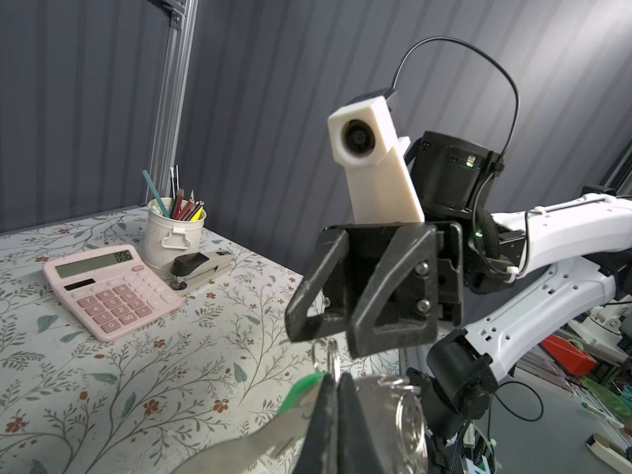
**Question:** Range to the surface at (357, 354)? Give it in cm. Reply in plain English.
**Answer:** 11.5 cm or so.

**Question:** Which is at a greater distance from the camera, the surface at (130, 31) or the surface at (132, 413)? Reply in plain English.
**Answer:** Farther: the surface at (130, 31)

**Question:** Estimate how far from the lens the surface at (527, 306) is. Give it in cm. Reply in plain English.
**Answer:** About 35.6 cm.

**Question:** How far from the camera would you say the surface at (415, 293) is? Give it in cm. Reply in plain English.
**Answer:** About 15.8 cm.

